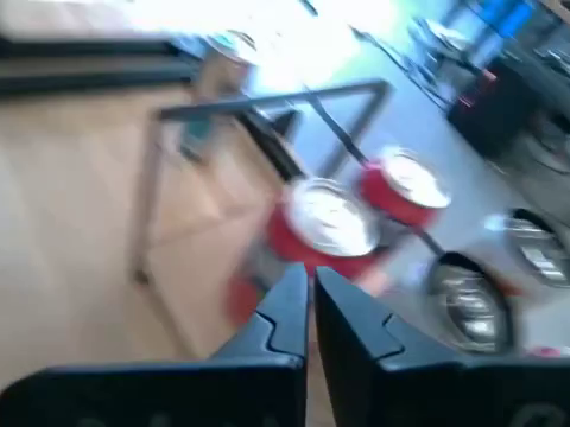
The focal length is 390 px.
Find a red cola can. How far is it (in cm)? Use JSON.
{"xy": [321, 225], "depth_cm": 21.1}
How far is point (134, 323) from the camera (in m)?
0.31
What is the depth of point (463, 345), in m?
0.16
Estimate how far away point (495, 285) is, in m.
0.18
